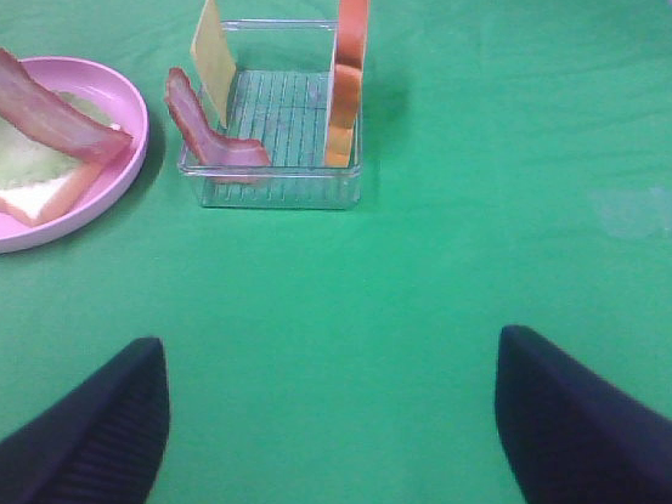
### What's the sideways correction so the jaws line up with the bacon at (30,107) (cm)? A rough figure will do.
21 left

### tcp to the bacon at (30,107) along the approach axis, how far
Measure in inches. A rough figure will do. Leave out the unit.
14

